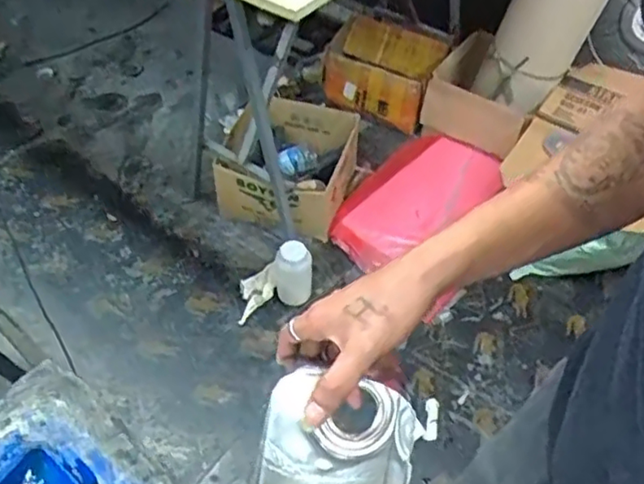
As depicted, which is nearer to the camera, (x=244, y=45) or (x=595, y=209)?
(x=595, y=209)

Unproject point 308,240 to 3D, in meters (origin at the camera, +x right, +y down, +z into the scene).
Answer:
(-0.038, -0.005, 1.737)

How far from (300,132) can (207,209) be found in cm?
36.4

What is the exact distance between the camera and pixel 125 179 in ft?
6.588

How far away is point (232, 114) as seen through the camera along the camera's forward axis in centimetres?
195.4

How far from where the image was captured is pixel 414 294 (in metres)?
0.427

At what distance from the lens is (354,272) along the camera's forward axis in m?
1.756

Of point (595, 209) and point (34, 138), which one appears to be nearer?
point (595, 209)

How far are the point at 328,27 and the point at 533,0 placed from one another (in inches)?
37.43

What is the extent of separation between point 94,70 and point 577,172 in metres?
2.259

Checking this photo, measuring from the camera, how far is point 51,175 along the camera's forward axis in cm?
202.9

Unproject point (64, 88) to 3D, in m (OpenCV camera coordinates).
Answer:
(-1.060, -0.633, 2.560)

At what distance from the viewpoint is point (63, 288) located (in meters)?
1.752

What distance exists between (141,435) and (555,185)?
4.000 ft

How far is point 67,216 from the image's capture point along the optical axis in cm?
189.8

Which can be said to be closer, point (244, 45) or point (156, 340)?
point (244, 45)

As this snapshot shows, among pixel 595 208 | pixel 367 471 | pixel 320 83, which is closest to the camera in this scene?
pixel 595 208

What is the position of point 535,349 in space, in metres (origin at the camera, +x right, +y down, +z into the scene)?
(0.557, 0.280, 1.608)

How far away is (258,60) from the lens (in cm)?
141.8

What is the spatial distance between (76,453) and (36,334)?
109.9cm

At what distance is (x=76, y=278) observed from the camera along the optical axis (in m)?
1.773

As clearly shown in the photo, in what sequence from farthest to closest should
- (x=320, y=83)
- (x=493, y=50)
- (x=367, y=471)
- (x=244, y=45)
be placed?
(x=320, y=83) → (x=493, y=50) → (x=244, y=45) → (x=367, y=471)

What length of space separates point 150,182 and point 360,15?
0.887 metres
